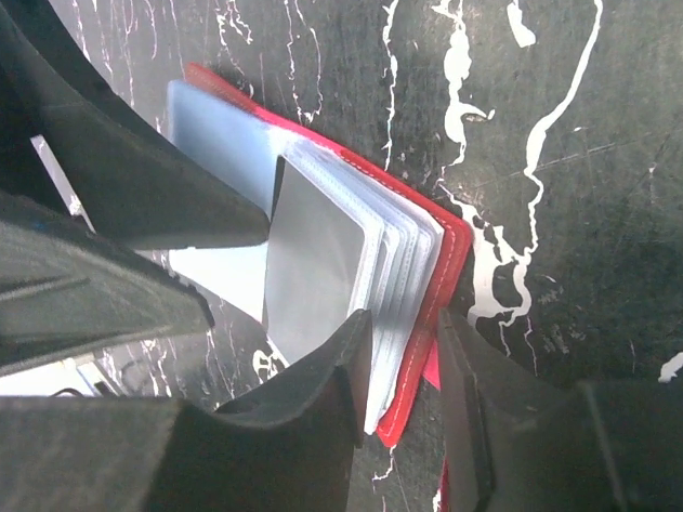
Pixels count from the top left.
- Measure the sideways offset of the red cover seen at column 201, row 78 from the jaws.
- 8.6 centimetres to the left.
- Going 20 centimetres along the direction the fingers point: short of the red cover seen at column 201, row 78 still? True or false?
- False.
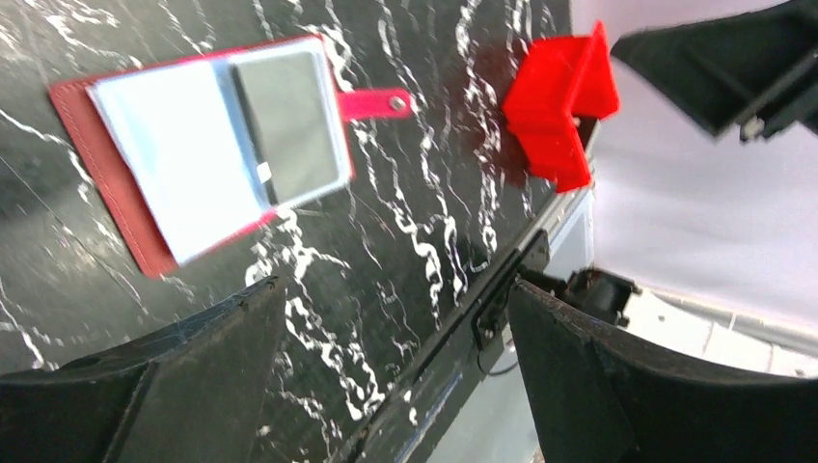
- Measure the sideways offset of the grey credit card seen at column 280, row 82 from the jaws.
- 7.0 centimetres to the left.
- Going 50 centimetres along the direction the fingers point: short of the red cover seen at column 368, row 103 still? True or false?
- False.
